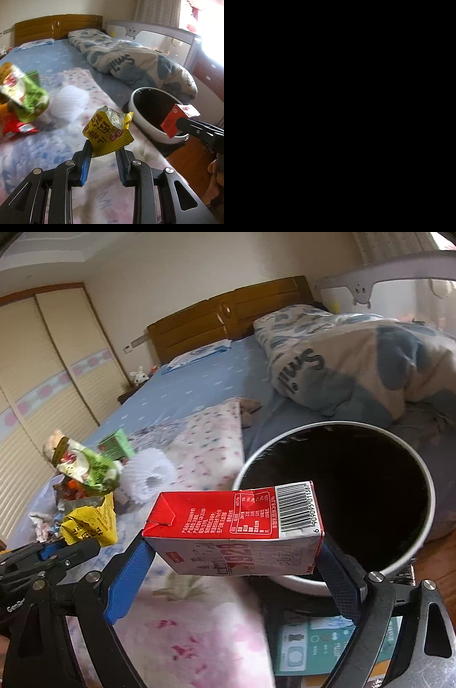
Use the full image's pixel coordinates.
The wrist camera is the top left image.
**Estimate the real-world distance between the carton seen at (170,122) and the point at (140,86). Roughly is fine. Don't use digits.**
thirty-six centimetres

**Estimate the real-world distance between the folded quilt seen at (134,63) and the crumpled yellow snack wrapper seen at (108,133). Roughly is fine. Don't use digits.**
forty-four centimetres

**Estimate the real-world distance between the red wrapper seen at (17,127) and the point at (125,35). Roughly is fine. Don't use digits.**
one hundred sixty-two centimetres

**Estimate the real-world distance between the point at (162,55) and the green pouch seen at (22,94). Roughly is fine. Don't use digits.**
fifty-nine centimetres

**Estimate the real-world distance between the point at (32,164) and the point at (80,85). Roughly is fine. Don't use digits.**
twenty-six centimetres

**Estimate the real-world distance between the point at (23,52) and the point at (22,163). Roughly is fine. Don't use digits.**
one hundred fifty-six centimetres

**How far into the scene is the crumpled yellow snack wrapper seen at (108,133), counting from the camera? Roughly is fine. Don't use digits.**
nine centimetres

